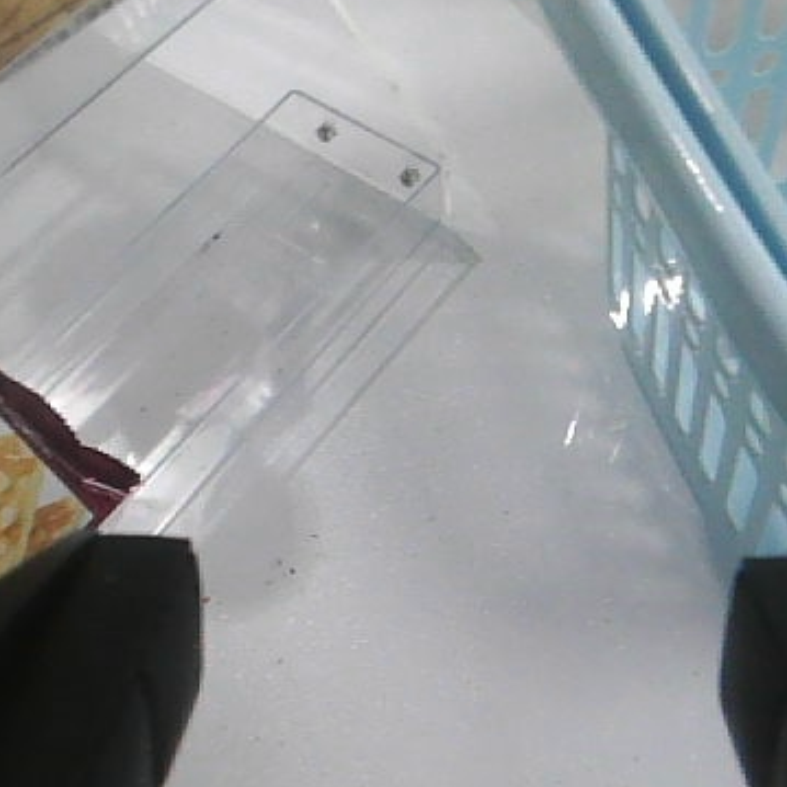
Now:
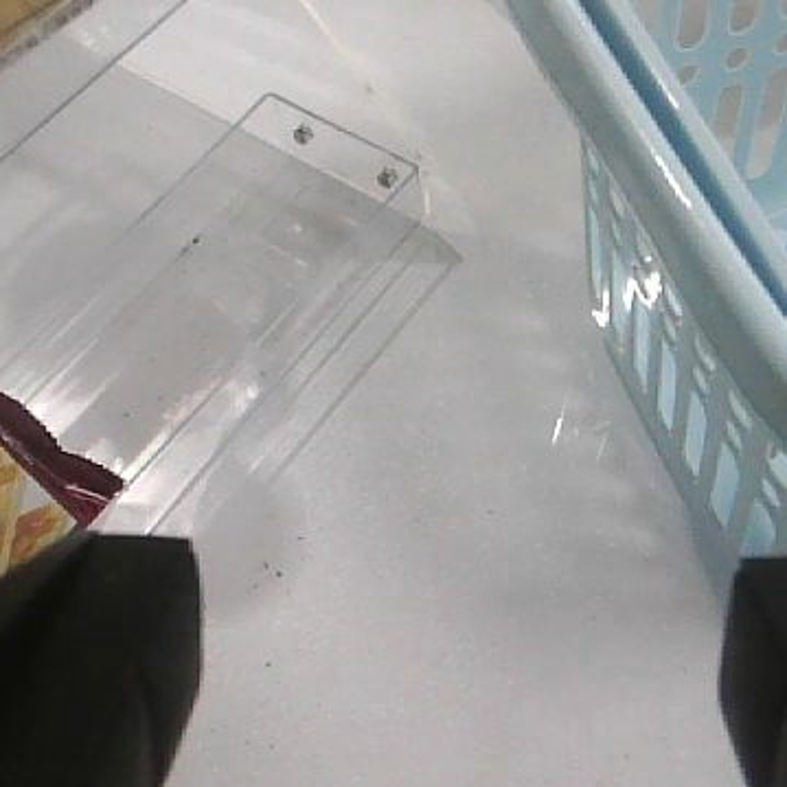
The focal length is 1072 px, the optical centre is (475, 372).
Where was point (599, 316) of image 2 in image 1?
[617, 319]
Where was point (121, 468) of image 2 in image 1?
[136, 462]
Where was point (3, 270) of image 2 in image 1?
[25, 262]
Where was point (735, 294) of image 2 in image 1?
[760, 297]
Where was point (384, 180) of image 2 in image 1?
[406, 180]
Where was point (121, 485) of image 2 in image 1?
[137, 480]
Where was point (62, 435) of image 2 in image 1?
[80, 428]
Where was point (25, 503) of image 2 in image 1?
[42, 496]
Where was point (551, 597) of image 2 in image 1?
[565, 598]
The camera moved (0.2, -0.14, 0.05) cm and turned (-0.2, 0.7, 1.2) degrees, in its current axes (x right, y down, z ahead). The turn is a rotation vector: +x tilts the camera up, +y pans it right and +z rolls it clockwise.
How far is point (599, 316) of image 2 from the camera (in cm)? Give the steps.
In image 1: (617, 319)
Lens distortion: small
Without the rotation = (617, 319) rotated by (0.2, -0.7, -1.2) degrees = (603, 313)
Shift in x = 603 - 599 = 4 px, too small to triangulate
Depth by eye ~ 41.0 cm
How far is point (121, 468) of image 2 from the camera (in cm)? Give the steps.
In image 1: (136, 462)
Lens distortion: small
Without the rotation = (136, 462) rotated by (0.2, -0.7, -1.2) degrees = (124, 466)
Shift in x = 124 - 121 = 3 px, too small to triangulate
Depth by eye ~ 40.3 cm
